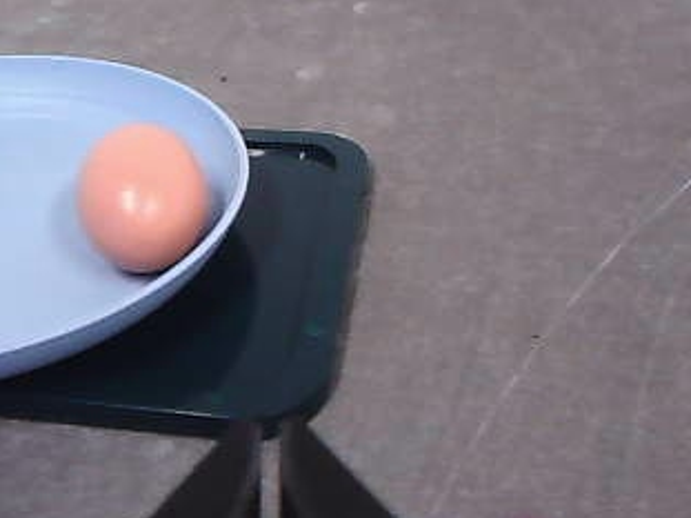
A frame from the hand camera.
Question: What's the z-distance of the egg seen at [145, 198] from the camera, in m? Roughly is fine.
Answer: 0.31 m

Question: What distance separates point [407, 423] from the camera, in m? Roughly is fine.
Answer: 0.29 m

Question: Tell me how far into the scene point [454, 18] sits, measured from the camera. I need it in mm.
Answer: 534 mm

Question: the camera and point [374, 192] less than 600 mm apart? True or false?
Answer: true

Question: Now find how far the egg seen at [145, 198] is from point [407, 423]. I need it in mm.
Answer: 106 mm

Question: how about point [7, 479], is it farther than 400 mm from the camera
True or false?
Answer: false

